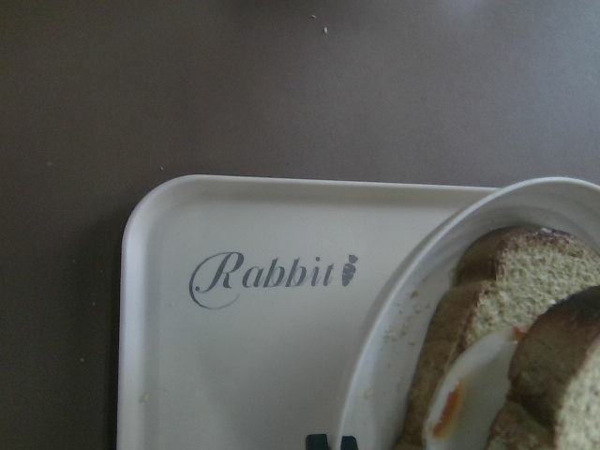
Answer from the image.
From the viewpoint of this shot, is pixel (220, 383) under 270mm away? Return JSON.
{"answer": true}
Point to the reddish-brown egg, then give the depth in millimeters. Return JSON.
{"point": null, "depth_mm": null}
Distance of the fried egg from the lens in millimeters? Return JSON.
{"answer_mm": 157}
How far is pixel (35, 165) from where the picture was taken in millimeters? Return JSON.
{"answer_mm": 205}
